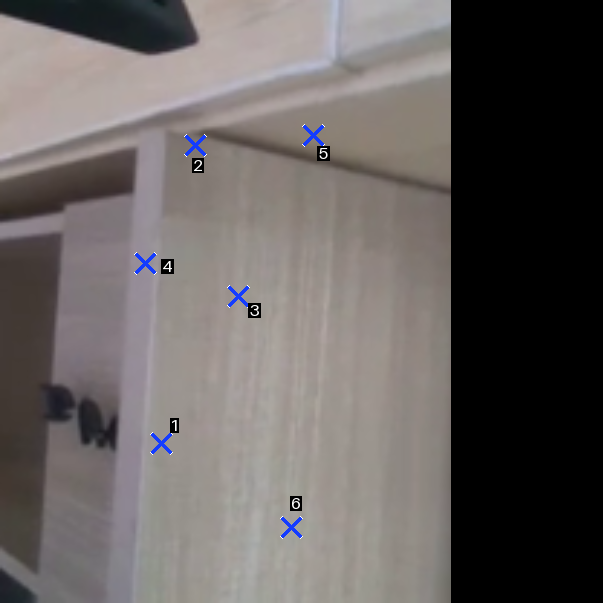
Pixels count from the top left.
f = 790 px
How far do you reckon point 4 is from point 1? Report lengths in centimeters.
9.8 centimetres.
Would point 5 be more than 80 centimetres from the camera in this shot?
Nope.
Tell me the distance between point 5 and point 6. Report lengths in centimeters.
23.5 centimetres.
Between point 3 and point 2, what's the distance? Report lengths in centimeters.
9.0 centimetres.
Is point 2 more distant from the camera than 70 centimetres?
Nope.
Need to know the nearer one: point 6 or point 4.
Point 4.
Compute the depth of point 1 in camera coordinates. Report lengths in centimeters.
43.2 centimetres.
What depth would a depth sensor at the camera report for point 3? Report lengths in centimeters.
46.1 centimetres.
